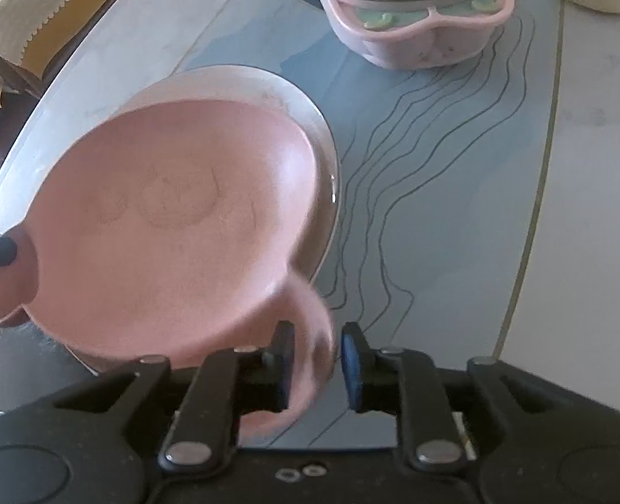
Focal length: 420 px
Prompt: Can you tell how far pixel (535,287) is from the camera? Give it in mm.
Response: 195 millimeters, roughly.

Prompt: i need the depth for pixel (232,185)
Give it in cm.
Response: 20.8 centimeters or so.

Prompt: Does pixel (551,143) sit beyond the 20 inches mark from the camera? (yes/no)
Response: No

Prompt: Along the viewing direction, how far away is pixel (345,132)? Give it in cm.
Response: Roughly 25.8 centimeters.

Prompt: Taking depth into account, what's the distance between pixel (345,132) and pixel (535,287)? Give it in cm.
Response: About 14.6 centimeters.

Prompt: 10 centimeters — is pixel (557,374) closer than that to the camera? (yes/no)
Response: No

